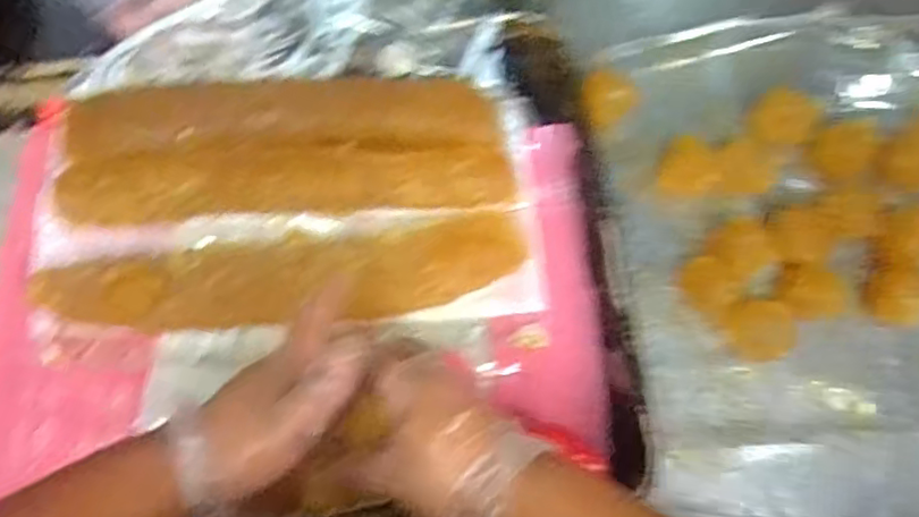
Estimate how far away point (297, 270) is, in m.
0.501
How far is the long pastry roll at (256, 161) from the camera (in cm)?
54.4
